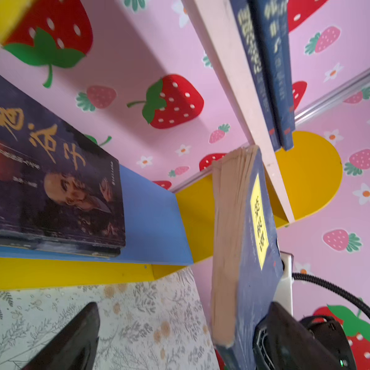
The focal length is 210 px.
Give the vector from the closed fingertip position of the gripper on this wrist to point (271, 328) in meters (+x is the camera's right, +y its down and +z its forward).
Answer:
(0.039, 0.003, -0.004)

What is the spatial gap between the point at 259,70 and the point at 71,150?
0.251m

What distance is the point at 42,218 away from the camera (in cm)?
21.3

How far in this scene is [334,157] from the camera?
0.444m

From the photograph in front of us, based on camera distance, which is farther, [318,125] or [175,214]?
[318,125]

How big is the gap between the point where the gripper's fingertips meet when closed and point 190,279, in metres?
0.726

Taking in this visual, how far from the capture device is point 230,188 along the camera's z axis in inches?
5.27

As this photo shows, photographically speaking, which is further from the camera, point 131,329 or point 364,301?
point 364,301

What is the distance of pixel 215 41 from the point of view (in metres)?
0.097

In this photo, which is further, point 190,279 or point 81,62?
point 190,279

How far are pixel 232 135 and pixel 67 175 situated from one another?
2.164 feet

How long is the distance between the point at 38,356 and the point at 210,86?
624 millimetres

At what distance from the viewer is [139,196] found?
1.497 ft

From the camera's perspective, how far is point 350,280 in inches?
23.91

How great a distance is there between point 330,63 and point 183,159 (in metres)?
0.551

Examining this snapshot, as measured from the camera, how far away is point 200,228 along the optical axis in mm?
553

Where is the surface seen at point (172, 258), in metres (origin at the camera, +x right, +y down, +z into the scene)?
(-0.029, 0.156, 0.460)

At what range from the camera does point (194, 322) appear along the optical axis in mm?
662

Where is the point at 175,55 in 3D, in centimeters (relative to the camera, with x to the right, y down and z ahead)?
(-2.1, -27.9, 49.4)

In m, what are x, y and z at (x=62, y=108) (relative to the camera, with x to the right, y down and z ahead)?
(-0.295, -0.172, 0.503)

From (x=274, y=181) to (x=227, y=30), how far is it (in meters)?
0.185

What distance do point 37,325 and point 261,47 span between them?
0.436m

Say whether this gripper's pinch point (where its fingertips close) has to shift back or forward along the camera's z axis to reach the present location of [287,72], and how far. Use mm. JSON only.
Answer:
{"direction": "forward", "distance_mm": 35}

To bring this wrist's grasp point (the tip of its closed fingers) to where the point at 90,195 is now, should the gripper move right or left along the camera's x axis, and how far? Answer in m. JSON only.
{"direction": "left", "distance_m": 0.127}

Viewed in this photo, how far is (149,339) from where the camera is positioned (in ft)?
1.574

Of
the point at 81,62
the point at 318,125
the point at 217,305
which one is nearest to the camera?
the point at 217,305

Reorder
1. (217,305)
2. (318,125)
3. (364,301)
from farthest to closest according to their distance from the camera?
(318,125) → (364,301) → (217,305)
